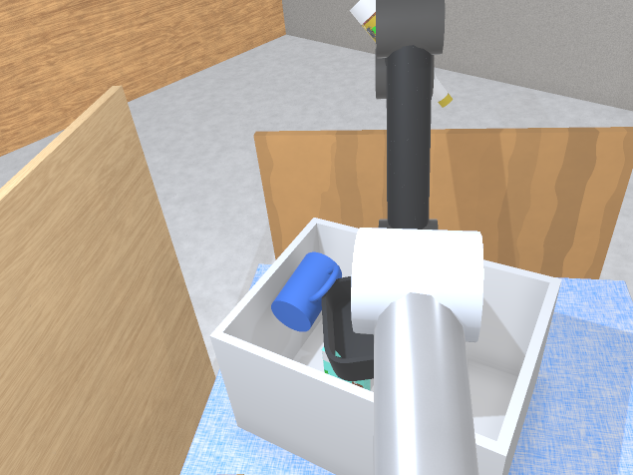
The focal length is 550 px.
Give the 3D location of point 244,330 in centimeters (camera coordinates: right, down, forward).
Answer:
(-10.8, 13.9, 81.5)

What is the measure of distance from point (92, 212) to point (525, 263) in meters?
0.935

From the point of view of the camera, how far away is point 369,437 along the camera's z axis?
0.706 metres

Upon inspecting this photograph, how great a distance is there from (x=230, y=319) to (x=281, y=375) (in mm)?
115

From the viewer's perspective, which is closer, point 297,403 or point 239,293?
point 297,403

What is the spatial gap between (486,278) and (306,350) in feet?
1.158

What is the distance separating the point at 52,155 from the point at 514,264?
0.992 metres

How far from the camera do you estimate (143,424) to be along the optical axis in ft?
3.697

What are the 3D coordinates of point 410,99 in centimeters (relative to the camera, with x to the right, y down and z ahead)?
(14.5, -21.4, 86.2)

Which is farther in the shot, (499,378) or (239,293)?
(239,293)

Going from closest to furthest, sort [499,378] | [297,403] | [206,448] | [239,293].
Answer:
[297,403], [206,448], [499,378], [239,293]

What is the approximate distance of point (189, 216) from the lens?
2650mm

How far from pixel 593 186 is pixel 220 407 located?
84.1cm

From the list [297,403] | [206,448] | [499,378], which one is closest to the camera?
[297,403]

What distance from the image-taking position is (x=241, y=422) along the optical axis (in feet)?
2.878

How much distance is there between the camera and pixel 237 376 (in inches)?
31.10

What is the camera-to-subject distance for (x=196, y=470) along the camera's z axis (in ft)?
2.753

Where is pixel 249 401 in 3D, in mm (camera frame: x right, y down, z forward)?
(-100, 246, 818)

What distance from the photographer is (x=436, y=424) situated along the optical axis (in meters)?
0.275

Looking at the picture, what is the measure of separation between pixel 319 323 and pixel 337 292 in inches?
9.46

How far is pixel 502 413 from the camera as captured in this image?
34.34 inches

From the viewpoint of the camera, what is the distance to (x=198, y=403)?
1.420 metres

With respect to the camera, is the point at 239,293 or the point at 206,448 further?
the point at 239,293
